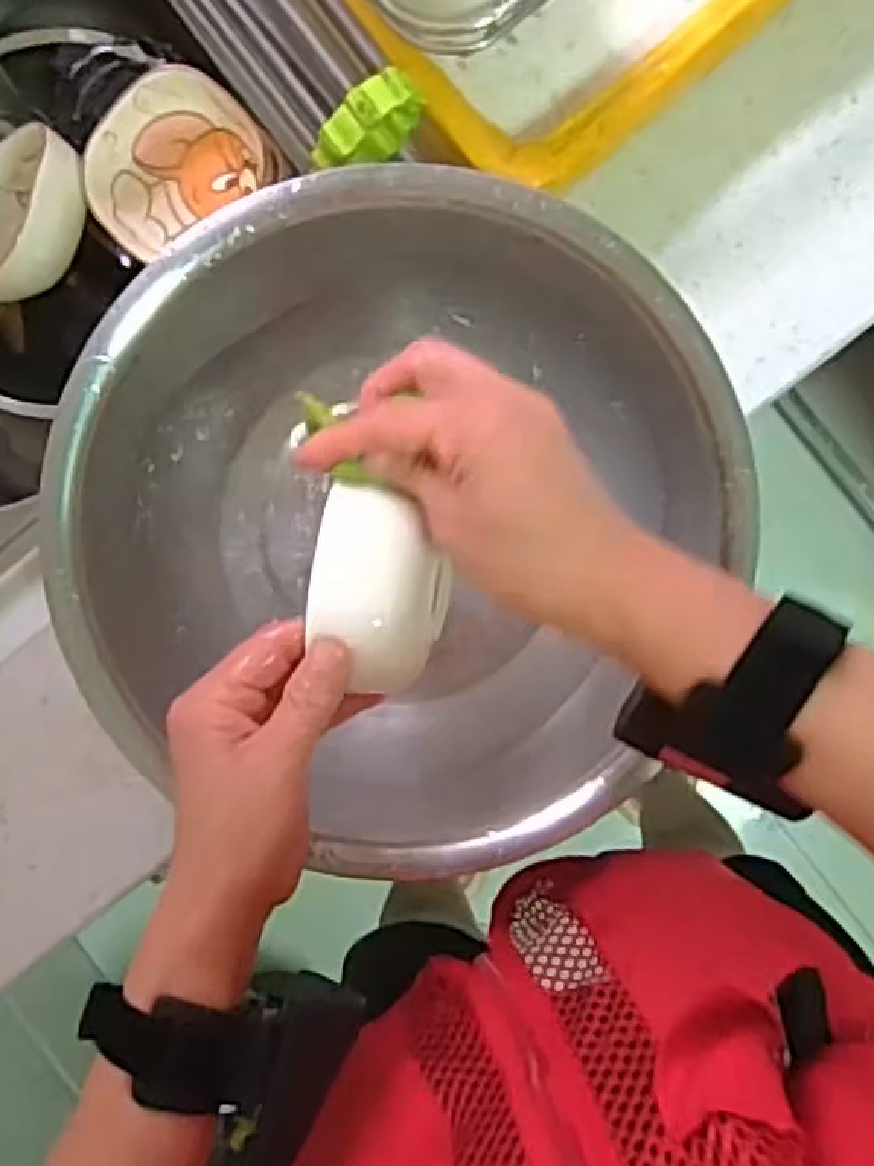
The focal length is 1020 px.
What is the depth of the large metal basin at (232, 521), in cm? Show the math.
Opposite edges: (41, 521), (761, 521)
True size ≈ 33.5 cm
Size in pixels = 761 − 41 = 720 px
Depth = focal length × true size ÷ size in pixels = 1020 × 33.5 ÷ 720 = 47.5 cm
